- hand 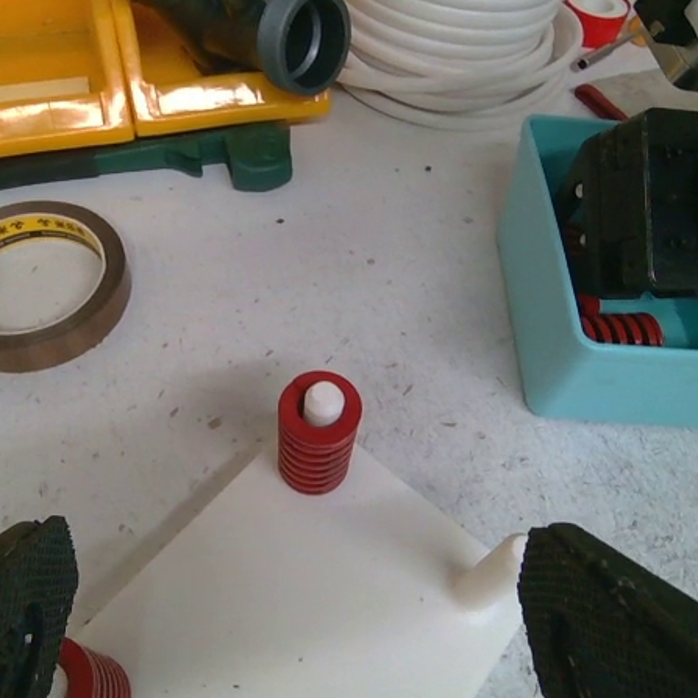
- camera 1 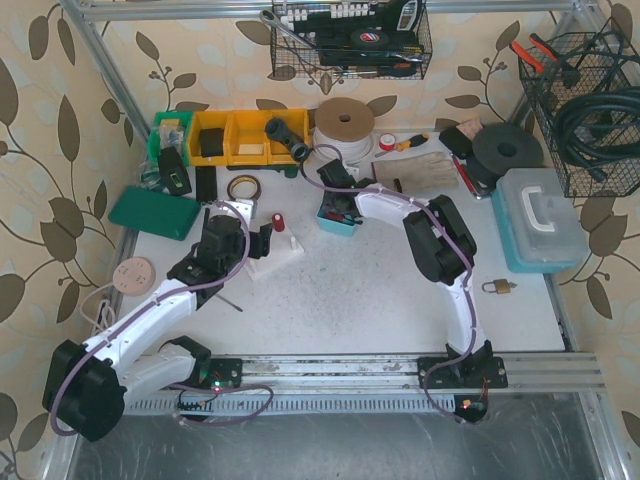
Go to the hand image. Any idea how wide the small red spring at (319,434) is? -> 2.8 centimetres
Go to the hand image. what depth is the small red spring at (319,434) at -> 21.5 centimetres
